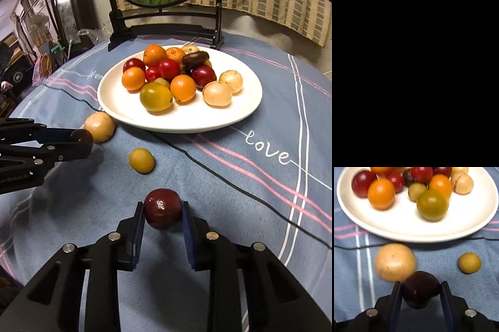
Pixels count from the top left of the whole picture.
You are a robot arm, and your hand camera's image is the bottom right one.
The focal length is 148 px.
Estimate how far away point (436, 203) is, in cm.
16.9
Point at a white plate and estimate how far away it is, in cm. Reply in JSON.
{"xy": [481, 219], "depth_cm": 17.7}
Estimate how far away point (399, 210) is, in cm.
20.0
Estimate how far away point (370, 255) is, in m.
0.173
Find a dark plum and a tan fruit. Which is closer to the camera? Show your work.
Dark plum: pixel (420, 287), depth ~ 11.0 cm
Tan fruit: pixel (395, 262), depth ~ 14.3 cm
Comparison: 11.0 < 14.3
Closer to the camera: dark plum
